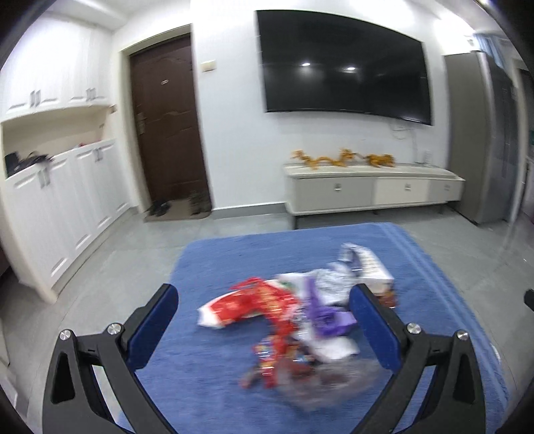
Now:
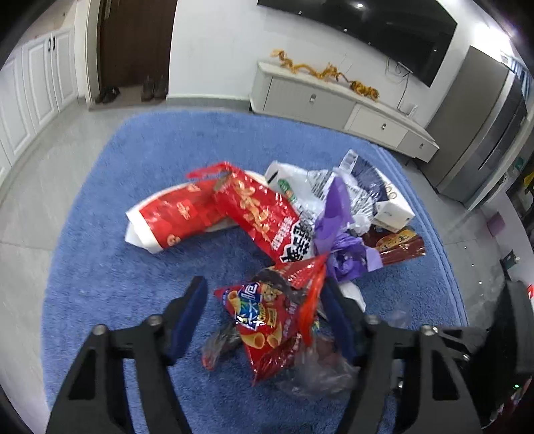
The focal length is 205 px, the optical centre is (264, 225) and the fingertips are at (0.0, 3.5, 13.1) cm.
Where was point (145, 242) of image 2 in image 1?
[211, 324]
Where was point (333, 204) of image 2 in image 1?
[309, 292]
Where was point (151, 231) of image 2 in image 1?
[214, 318]
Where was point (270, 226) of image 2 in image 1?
[281, 310]
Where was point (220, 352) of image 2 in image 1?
[252, 380]
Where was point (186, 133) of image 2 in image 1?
[230, 255]
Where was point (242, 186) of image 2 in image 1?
[264, 289]
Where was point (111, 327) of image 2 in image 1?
[188, 369]
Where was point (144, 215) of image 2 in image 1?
[209, 309]
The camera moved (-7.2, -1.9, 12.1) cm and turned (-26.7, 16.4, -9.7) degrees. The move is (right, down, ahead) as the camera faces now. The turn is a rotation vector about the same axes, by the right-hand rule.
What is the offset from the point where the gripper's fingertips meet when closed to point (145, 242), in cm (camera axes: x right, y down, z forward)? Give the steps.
Same point in image 1: (211, 324)
Lens distortion: too large to triangulate
Depth ~ 14.0 cm
Right of the camera ~ -9.2 cm
Down from the camera ~ 1.3 cm
Offset = (right, down, depth) - fingertips = (-9.2, 1.3, 14.0) - (0.0, 3.5, 13.1) = (-9.2, -2.2, 0.9) cm
Would closing now pinch that exact spot? no
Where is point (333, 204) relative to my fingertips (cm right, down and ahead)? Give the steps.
Same point in image 1: (309, 292)
Lens distortion: small
Corrected for the turn = (309, 292) rotated by (26.7, -16.4, 9.7) degrees = (245, 195)
Shift in x = 245 - 333 = -88 px
Pixels from centre = 245 - 264 = -19 px
Depth = (focal length * move right - pixels from centre * move ahead) / shift = (205 * (-7.2) - (-19) * 12.1) / (-88) = (-1476 - (-229.9)) / (-88) = -1246.1 / (-88) = 14.2 cm
Right of the camera ~ 5.1 cm
Down from the camera ~ -1.5 cm
Offset = (right, down, depth) - fingertips = (5.1, -1.5, 14.2) - (0.0, 3.5, 13.1) = (5.1, -5.0, 1.1) cm
Would closing now pinch that exact spot? no
